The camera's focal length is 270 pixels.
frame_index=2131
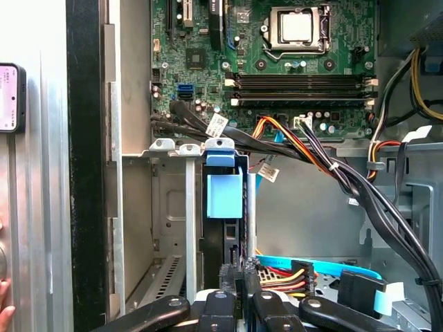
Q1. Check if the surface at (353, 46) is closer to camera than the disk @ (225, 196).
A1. nope

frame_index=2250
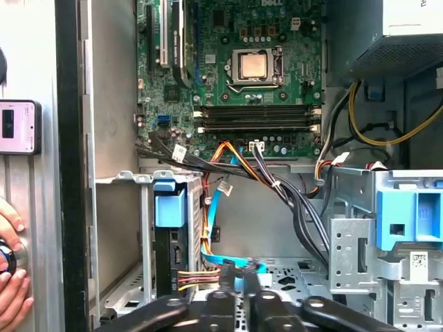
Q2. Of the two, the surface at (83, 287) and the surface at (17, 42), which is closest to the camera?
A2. surface at (83, 287)

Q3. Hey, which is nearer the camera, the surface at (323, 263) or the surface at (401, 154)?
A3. surface at (323, 263)

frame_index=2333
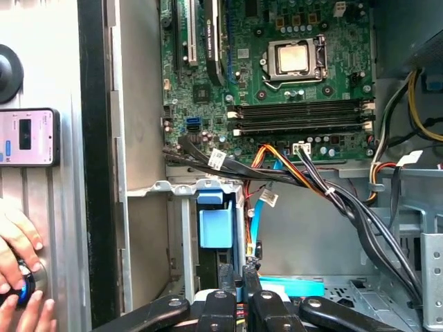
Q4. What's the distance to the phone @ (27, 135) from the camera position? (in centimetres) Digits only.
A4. 36.7

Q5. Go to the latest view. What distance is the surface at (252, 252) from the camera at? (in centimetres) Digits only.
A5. 26.6

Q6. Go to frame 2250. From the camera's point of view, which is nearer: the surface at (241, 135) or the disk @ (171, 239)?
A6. disk @ (171, 239)

